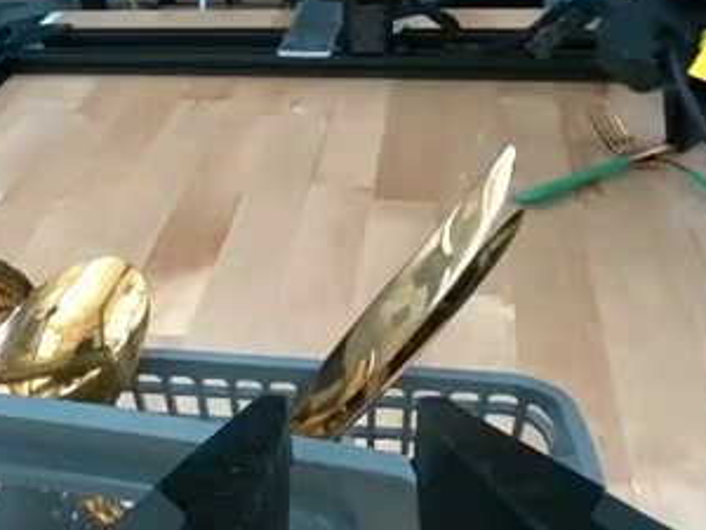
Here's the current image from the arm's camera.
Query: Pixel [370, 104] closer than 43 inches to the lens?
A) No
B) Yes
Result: B)
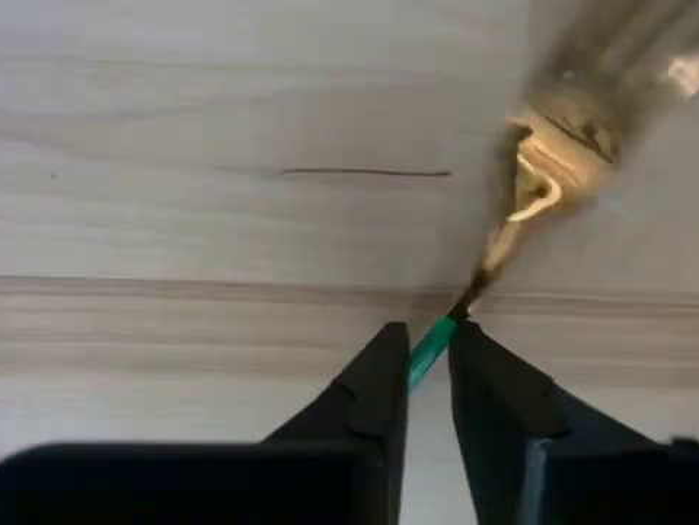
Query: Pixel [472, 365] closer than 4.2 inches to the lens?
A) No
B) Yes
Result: B)
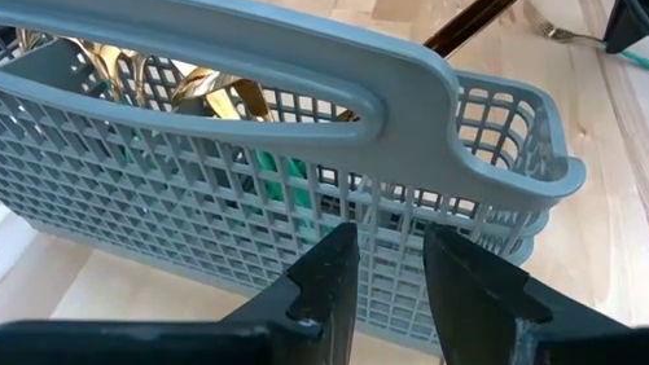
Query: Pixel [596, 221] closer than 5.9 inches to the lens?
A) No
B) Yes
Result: A)
